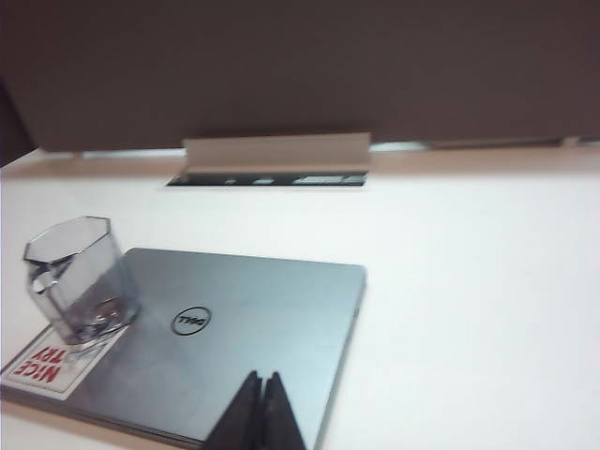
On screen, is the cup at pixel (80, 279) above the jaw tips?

yes

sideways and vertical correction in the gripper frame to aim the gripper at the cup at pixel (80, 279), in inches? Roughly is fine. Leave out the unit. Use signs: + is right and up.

(-8, -7)

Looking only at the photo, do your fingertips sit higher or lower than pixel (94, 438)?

higher

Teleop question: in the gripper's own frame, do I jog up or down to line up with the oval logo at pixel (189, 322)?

down

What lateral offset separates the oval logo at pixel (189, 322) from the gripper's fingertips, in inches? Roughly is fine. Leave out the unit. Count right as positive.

-5

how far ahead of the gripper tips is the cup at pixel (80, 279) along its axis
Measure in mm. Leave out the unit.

240

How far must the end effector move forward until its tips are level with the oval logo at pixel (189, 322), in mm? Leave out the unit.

257

